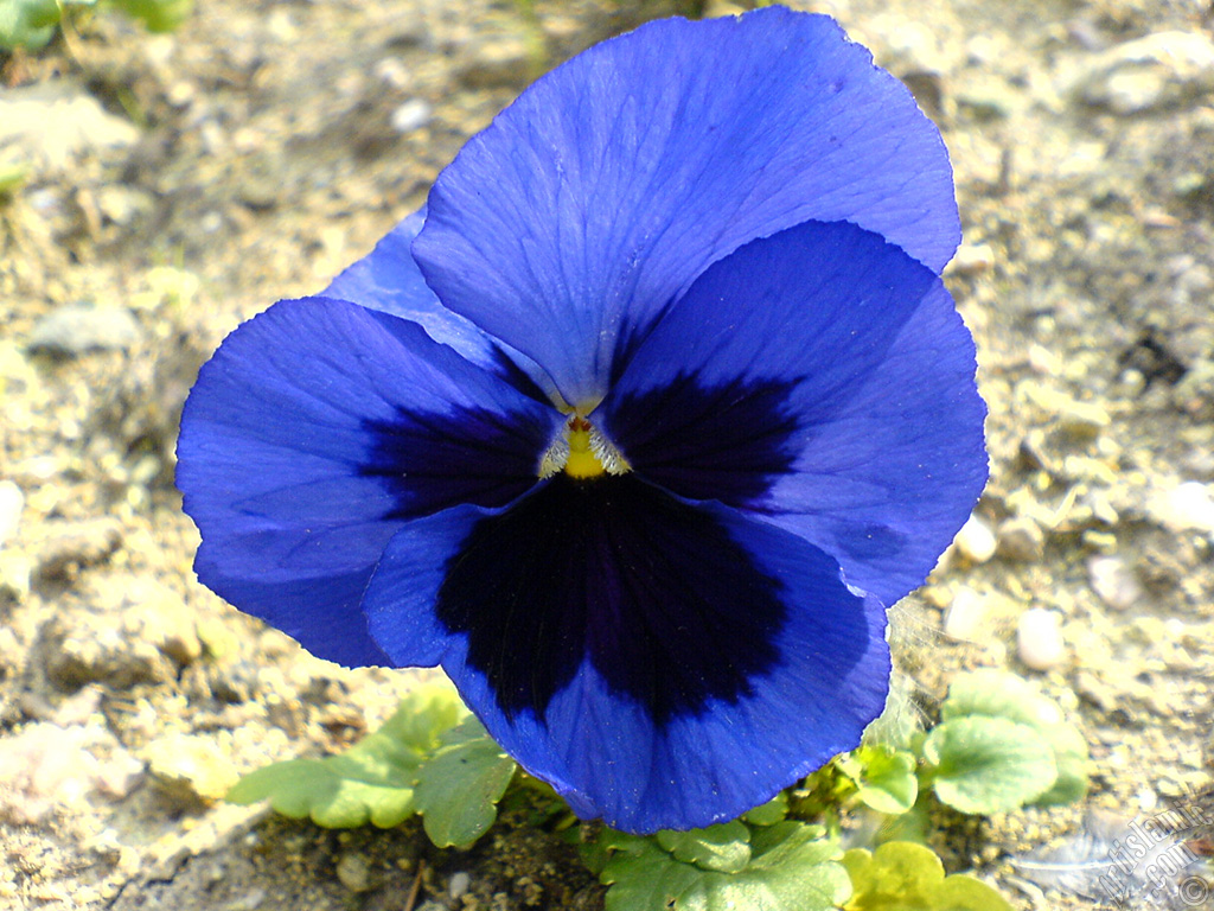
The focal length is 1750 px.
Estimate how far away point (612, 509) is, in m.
0.139
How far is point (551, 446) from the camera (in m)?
0.139
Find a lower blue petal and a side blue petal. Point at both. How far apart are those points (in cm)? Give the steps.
Lower blue petal: pixel (637, 644), depth ≈ 13.6 cm
Side blue petal: pixel (675, 178), depth ≈ 12.8 cm
Difference in the image plane ≈ 3.5 cm
Depth difference = 13.6 − 12.8 = 0.8 cm
Distance = √(difference in the image plane² + depth difference²) = √(3.5² + 0.8²) = 3.6 cm
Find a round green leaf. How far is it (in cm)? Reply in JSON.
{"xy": [989, 764], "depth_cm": 16.5}
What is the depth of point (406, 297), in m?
0.148
